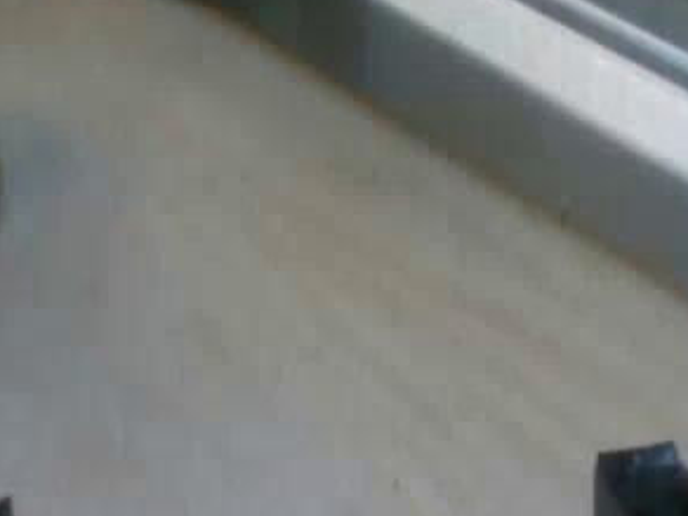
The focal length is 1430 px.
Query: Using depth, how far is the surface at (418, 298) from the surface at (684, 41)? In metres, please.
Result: approx. 0.076 m
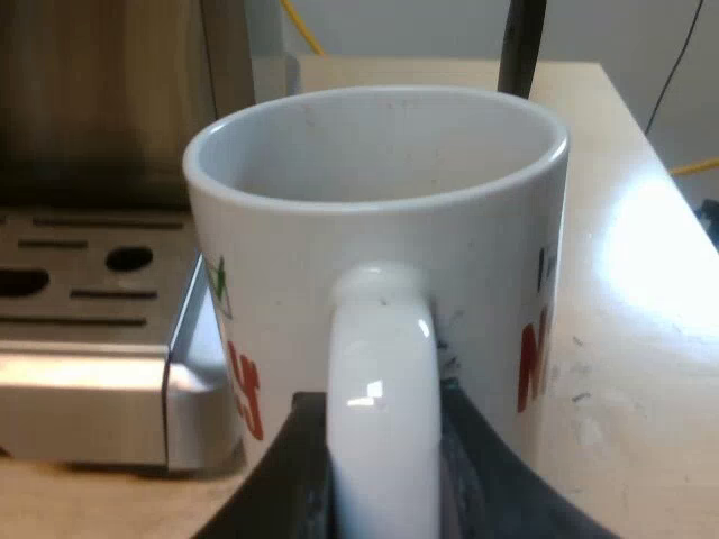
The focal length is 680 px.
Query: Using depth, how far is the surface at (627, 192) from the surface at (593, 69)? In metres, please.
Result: approx. 0.199 m
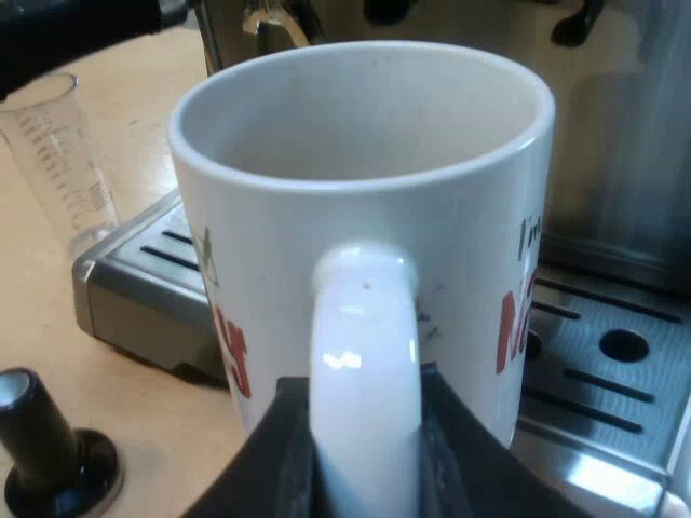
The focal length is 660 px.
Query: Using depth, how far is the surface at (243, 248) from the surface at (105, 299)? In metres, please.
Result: approx. 0.233 m
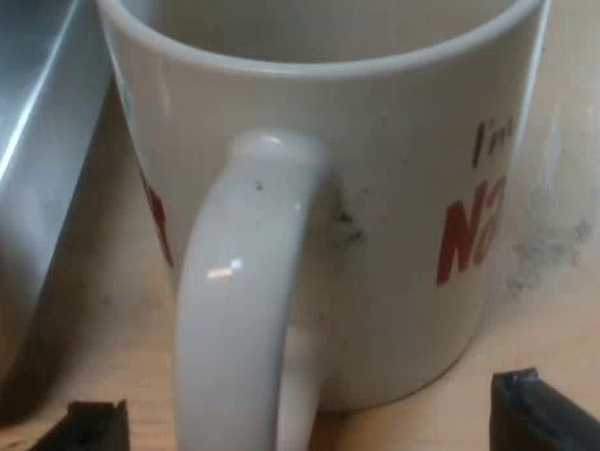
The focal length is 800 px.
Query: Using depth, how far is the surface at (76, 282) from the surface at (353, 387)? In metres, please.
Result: approx. 0.087 m
